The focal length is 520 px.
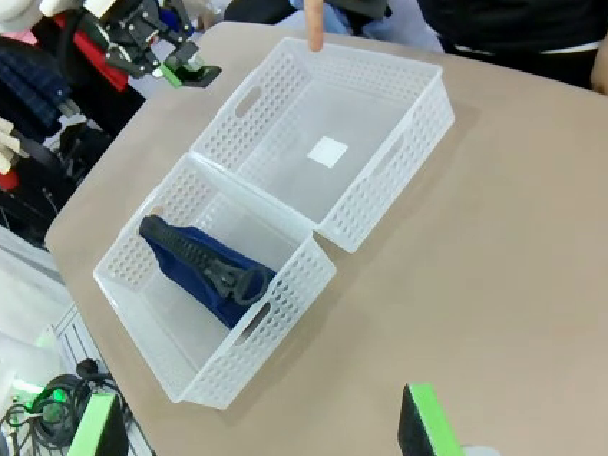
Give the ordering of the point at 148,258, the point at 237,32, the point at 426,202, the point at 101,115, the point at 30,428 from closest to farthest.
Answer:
1. the point at 426,202
2. the point at 148,258
3. the point at 30,428
4. the point at 237,32
5. the point at 101,115

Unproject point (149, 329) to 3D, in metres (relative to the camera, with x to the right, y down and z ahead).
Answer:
(-0.188, 0.124, 0.612)

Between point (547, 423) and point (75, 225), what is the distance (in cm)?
87.0

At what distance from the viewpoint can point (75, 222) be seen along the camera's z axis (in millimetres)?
938

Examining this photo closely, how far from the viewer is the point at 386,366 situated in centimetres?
45.5

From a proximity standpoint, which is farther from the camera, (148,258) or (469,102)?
(148,258)

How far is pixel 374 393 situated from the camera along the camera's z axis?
447mm

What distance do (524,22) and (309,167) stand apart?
0.329m

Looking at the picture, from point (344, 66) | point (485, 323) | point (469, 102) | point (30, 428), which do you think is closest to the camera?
point (485, 323)

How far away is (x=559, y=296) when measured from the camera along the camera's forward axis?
399 millimetres

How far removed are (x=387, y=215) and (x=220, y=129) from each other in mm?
280

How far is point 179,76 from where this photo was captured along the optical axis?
2.057 ft

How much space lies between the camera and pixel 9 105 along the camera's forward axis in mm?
1787

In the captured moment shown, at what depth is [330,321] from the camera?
20.23 inches

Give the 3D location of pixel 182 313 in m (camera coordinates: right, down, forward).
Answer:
(-0.152, 0.107, 0.637)

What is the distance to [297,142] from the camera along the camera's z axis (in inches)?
27.06

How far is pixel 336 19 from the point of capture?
2136 mm

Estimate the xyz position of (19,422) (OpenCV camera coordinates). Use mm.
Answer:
(-540, 371, 842)

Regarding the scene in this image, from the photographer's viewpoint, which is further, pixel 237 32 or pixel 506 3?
pixel 237 32

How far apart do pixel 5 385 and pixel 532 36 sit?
1055 millimetres

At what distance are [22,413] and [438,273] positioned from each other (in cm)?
81.9

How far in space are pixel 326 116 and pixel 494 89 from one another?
228 mm

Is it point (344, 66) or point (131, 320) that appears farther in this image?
point (344, 66)
